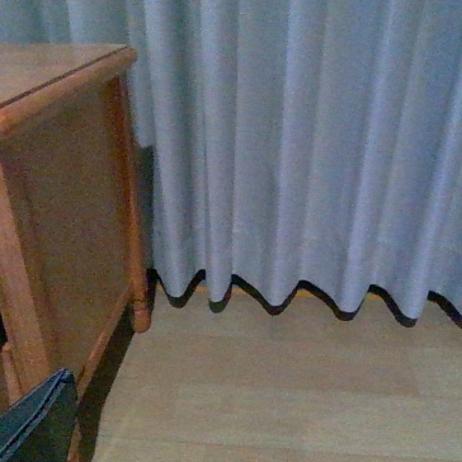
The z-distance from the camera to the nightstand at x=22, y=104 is 0.431 m.
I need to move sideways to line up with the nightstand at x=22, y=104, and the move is 0.194 m left.
